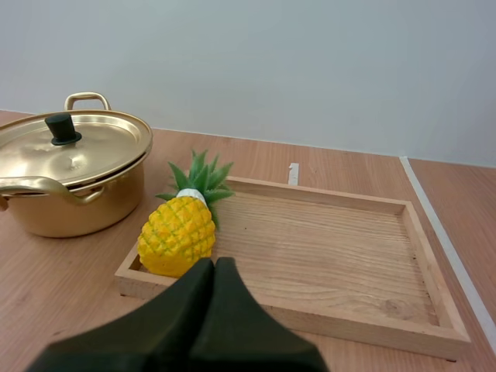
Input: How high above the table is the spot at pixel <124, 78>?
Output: 0.080m.
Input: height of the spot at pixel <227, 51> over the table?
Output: 0.131m.
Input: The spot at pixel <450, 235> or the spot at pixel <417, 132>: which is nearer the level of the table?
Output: The spot at pixel <450, 235>.
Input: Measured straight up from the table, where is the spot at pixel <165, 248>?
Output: 0.057m.
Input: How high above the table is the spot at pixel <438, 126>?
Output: 0.054m.
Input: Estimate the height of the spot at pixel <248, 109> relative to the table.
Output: 0.050m.
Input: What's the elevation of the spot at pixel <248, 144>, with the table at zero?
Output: 0.000m.
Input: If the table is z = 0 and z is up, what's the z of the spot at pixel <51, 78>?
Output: 0.070m.
